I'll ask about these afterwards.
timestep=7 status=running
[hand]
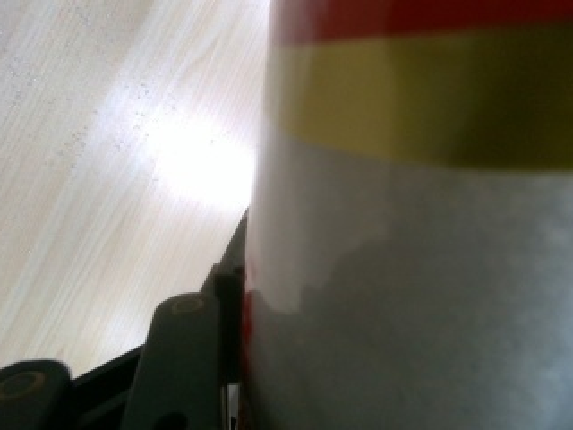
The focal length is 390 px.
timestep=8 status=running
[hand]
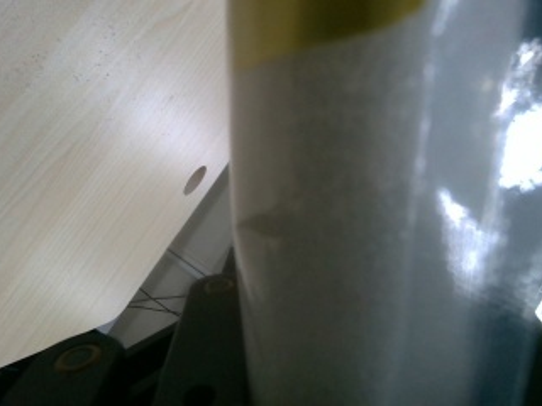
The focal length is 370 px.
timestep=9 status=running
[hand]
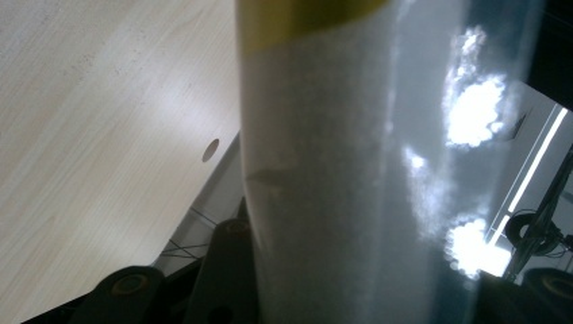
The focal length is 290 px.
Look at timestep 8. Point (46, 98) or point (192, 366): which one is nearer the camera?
point (192, 366)
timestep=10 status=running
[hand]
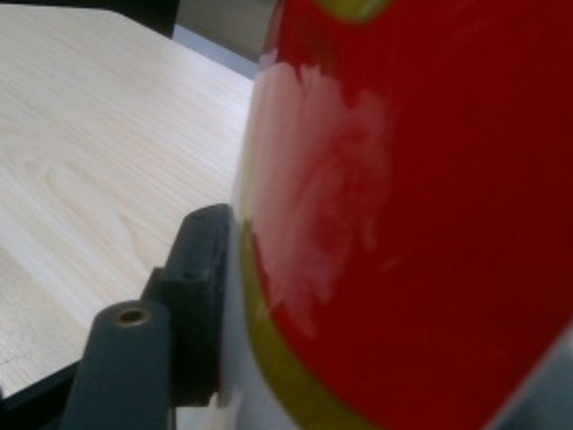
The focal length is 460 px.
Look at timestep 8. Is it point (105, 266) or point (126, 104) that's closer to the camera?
point (126, 104)
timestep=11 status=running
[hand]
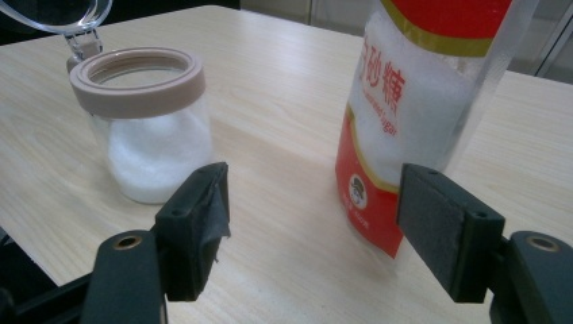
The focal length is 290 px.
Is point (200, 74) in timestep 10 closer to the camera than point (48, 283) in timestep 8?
no
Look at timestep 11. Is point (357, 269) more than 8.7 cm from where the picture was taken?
yes
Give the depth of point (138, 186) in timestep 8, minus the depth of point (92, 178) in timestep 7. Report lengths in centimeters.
17.4 cm
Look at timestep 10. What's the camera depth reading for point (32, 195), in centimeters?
26.6 cm
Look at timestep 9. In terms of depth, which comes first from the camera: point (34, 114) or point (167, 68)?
point (34, 114)
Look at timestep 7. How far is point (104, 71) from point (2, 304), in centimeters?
12.9 cm
